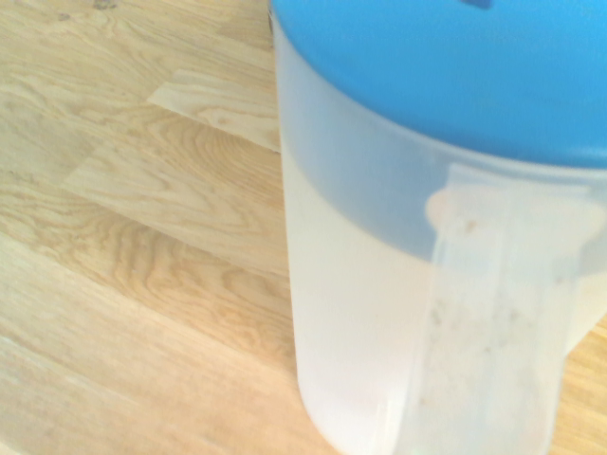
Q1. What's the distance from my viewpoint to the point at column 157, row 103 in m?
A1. The camera sees the point at column 157, row 103 at a depth of 0.523 m.

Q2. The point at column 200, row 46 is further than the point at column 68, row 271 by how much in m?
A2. The front-to-back separation from the point at column 68, row 271 back to the point at column 200, row 46 is 0.167 m.

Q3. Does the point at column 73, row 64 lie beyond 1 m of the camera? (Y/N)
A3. N

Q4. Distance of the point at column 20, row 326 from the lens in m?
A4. From the lens, the point at column 20, row 326 is about 0.383 m away.

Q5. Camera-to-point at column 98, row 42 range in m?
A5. The z-distance from the camera to the point at column 98, row 42 is 0.574 m.

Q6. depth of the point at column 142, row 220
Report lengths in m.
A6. Relative to the camera, the point at column 142, row 220 sits at a depth of 0.439 m.

